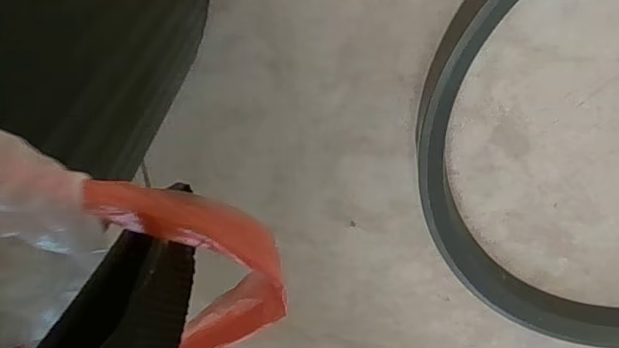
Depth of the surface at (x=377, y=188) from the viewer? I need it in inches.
12.4 inches from the camera.
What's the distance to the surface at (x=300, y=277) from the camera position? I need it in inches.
Roughly 14.0 inches from the viewpoint.
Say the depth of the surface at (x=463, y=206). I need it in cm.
Roughly 30.8 centimeters from the viewpoint.
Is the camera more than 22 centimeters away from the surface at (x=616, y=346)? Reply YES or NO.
YES
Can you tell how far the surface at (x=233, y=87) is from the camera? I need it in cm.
Around 29.5 centimeters.
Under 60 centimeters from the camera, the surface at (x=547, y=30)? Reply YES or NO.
YES
